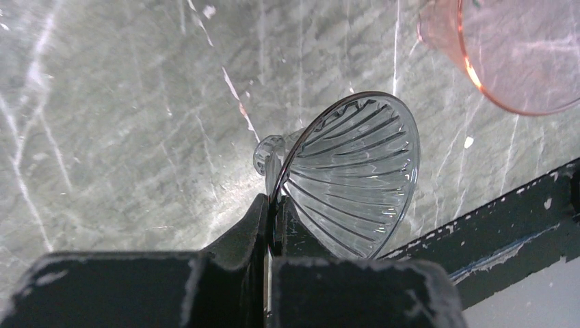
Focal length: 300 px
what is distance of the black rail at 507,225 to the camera 307 millimetres
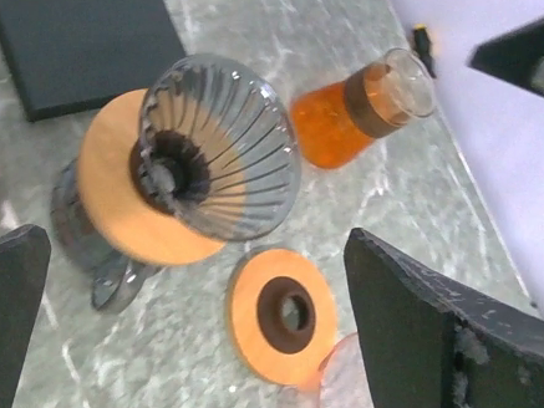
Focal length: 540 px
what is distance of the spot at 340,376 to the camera 489 millimetres
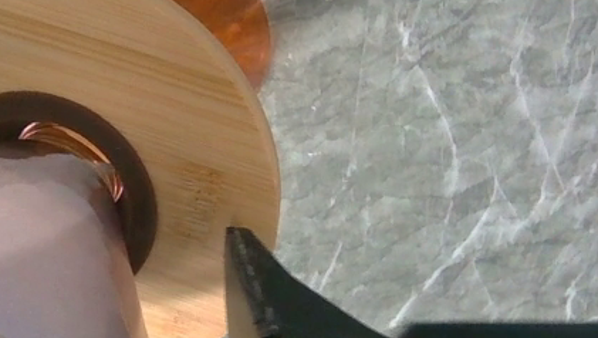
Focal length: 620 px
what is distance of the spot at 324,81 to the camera 281 millimetres
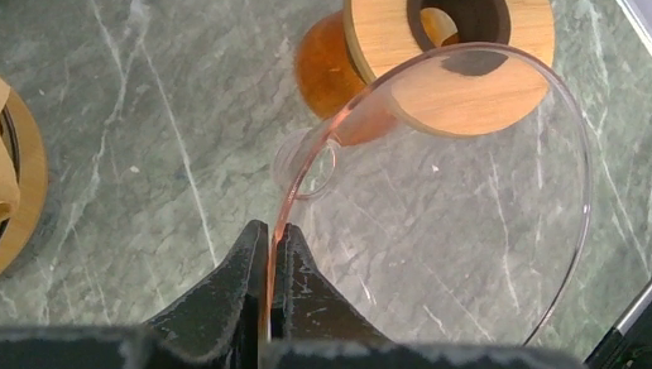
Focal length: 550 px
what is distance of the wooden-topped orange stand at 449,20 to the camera 307 millimetres
